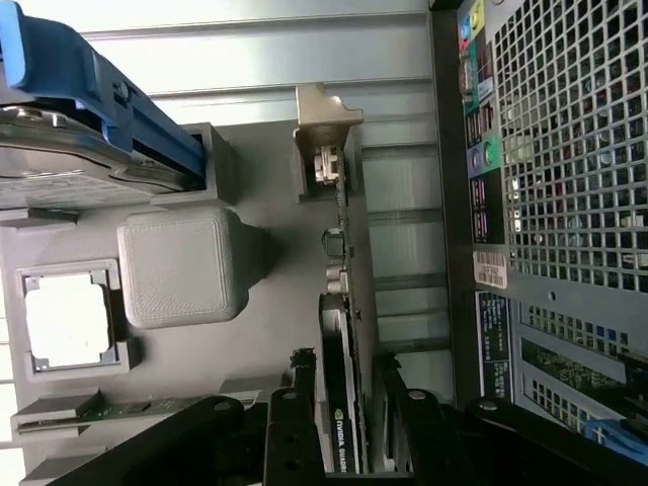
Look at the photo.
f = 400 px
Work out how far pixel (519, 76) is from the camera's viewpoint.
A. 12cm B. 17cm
B.
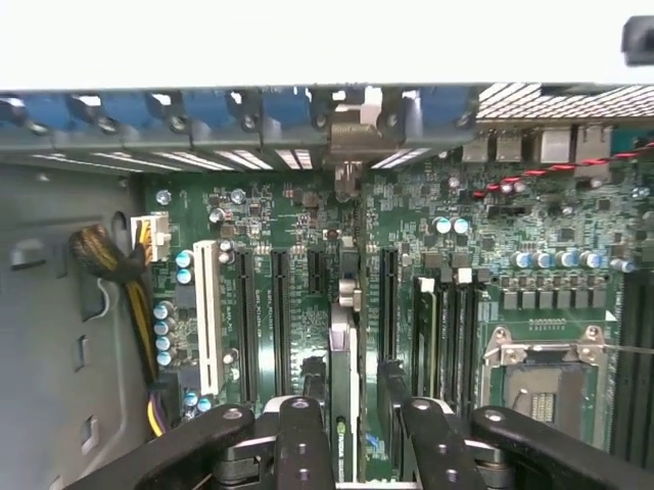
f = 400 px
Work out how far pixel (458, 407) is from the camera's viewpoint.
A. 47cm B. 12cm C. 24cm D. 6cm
C.
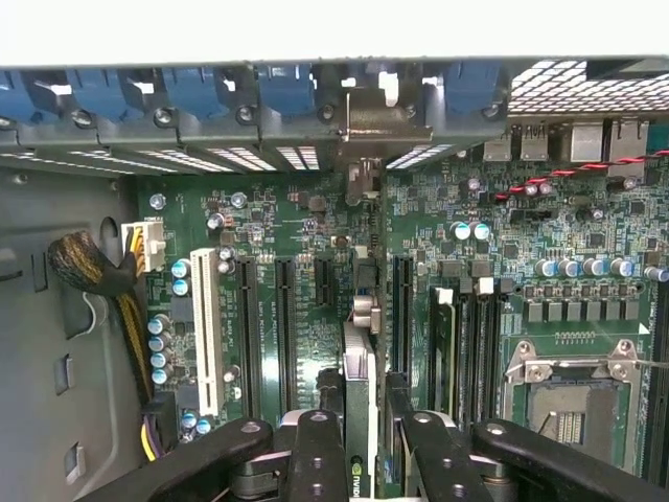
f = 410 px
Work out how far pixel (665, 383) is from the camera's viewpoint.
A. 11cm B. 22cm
B.
